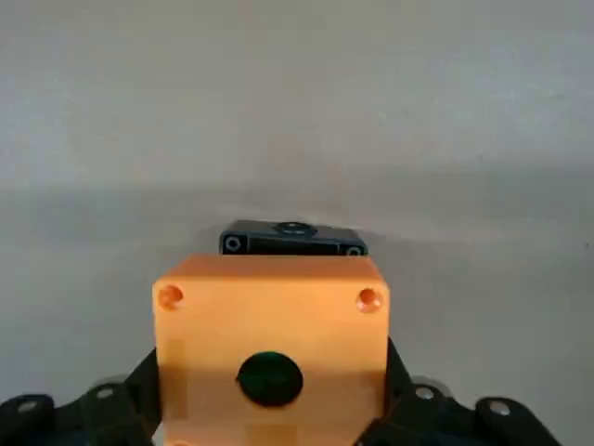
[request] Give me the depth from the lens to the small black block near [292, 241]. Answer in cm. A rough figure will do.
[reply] Roughly 17cm from the viewpoint.
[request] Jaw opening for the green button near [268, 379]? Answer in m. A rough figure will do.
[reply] Probably around 0.02m.
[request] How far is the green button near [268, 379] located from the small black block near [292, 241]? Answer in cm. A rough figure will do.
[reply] approx 7cm
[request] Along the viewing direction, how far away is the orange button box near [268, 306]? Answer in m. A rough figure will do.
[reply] Approximately 0.11m.
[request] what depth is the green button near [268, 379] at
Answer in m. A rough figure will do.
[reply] Estimated at 0.12m.
